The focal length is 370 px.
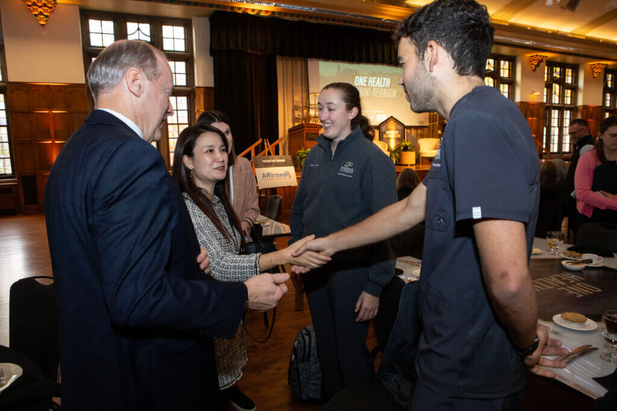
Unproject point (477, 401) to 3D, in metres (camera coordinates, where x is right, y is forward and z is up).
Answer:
(0.45, 0.98, -0.52)

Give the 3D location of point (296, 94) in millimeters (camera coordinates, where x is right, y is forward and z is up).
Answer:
(-389, 11742, 3508)

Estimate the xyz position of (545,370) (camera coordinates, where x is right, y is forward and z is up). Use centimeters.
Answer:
(72, 114, -50)

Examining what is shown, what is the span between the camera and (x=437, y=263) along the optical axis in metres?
1.04

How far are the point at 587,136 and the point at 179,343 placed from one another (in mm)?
5778

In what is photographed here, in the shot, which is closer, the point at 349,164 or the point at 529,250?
the point at 529,250

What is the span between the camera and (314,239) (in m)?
1.78

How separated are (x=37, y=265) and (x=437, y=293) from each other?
590 centimetres

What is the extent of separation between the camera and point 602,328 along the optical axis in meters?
1.43

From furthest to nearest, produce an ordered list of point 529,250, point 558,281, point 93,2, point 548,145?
point 548,145 > point 93,2 > point 558,281 > point 529,250

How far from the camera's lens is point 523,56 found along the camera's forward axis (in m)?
15.0

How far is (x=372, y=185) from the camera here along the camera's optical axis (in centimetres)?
195

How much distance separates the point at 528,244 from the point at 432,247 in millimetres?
241

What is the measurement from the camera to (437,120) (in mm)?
13945

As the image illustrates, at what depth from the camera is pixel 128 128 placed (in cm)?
106

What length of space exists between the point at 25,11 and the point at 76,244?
37.6 feet

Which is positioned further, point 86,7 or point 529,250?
point 86,7

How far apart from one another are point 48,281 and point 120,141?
346 cm

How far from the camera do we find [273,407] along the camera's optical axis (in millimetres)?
2285

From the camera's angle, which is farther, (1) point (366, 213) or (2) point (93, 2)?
(2) point (93, 2)

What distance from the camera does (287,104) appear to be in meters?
11.7

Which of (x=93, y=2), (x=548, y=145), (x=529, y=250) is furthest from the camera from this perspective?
(x=548, y=145)

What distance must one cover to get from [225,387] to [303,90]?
1098cm
